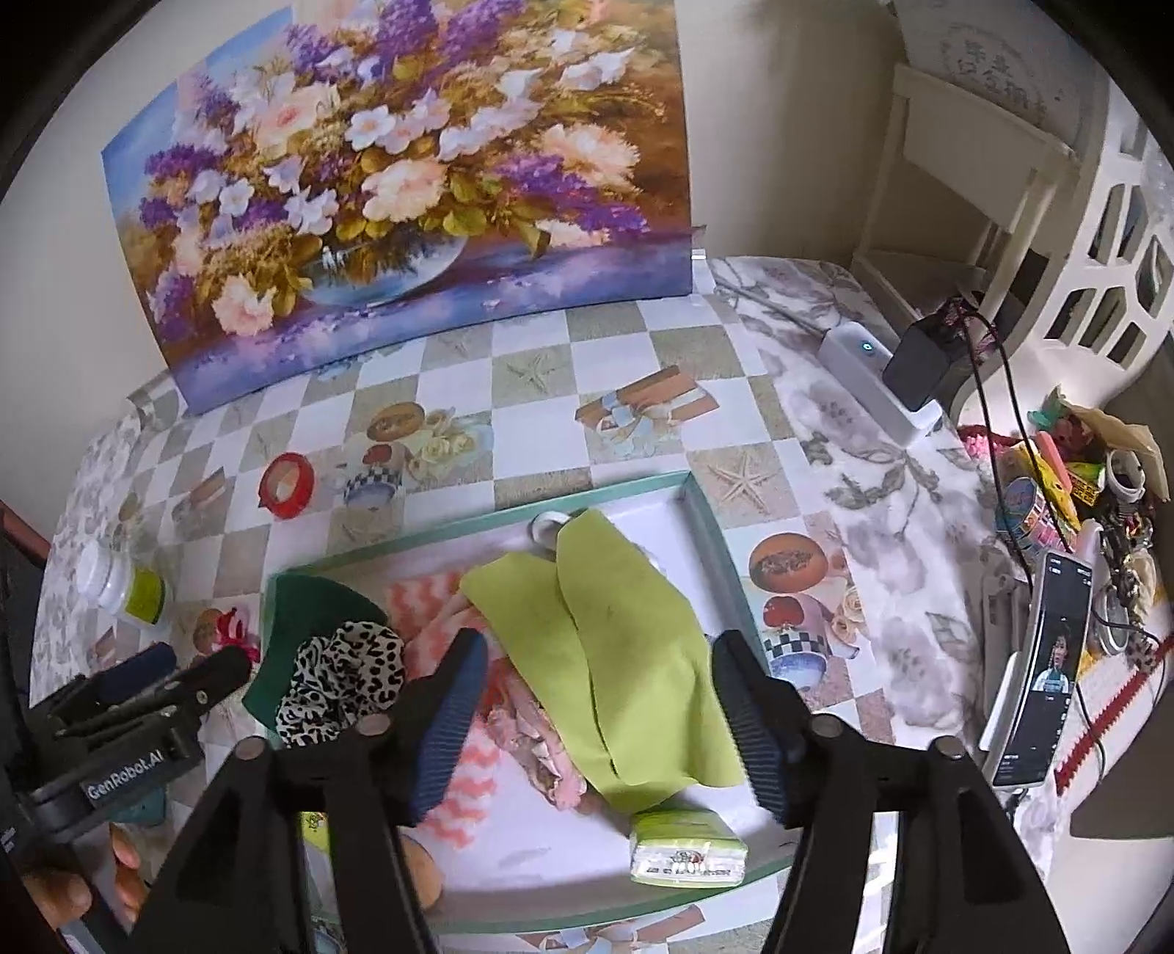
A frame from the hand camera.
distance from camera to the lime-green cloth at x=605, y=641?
About 0.195 meters from the camera.
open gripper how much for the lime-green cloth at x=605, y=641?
Somewhere near 0.074 meters.
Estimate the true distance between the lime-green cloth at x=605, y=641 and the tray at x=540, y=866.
approx 0.139 meters
